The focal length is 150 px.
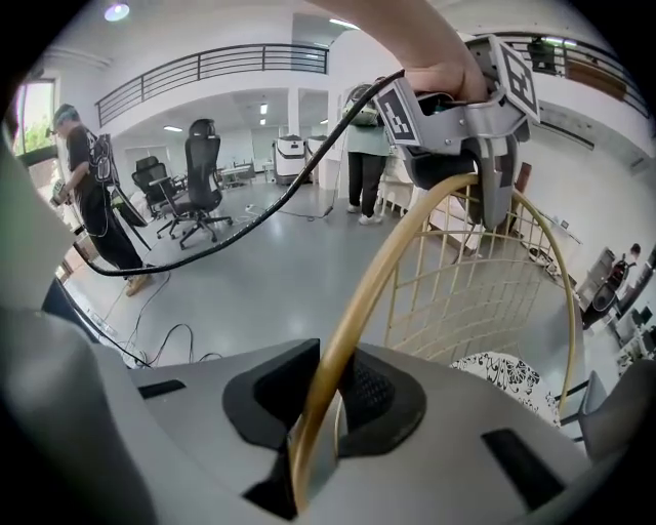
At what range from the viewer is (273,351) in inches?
3.11

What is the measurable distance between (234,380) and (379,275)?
0.290 ft

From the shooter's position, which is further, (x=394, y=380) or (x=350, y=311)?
(x=350, y=311)

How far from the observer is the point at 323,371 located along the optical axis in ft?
0.260

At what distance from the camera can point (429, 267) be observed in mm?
1260

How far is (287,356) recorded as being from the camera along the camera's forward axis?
0.246 feet

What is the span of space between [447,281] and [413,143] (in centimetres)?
141.2

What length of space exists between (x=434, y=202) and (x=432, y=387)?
0.113m

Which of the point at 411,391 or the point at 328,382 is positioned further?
the point at 328,382

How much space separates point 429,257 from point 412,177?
1.495 m

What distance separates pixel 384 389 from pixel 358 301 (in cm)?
4.6

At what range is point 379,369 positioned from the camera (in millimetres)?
63

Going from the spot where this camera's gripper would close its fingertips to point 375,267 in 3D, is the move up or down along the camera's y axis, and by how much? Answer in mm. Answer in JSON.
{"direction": "up", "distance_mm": 51}

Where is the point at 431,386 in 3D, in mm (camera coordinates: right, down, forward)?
(44, 52, 48)

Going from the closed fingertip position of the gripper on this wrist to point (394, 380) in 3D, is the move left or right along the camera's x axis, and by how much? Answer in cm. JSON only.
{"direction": "right", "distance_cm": 3.6}

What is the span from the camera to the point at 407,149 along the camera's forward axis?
0.420 ft

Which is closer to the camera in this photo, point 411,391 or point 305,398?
point 411,391

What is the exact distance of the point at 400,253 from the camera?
86mm

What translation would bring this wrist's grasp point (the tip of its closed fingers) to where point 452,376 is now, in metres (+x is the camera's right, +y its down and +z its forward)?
(0.063, -0.002, -0.057)

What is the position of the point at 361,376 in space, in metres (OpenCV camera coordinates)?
(0.018, 0.060, 0.070)

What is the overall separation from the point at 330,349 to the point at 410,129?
0.167m

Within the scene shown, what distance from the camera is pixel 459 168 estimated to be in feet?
0.387

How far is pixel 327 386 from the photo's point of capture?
76 millimetres

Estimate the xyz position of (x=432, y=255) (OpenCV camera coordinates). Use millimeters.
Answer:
(1043, -78, 1384)

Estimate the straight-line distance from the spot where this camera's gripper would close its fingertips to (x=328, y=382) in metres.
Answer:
0.035
